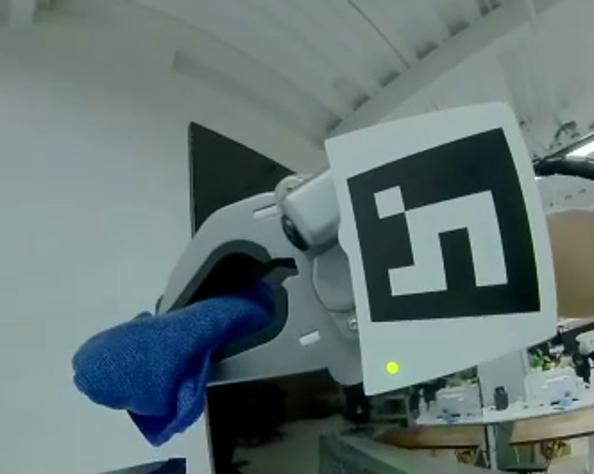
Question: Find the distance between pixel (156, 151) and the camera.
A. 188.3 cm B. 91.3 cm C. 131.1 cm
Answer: B.

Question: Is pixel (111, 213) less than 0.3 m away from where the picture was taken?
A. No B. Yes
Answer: A.

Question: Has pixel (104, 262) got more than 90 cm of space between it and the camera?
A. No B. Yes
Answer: A.

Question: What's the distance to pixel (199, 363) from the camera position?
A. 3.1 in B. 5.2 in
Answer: B.

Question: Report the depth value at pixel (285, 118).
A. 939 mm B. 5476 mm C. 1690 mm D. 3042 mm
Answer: C.

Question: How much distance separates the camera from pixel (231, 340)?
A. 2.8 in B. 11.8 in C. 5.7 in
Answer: C.

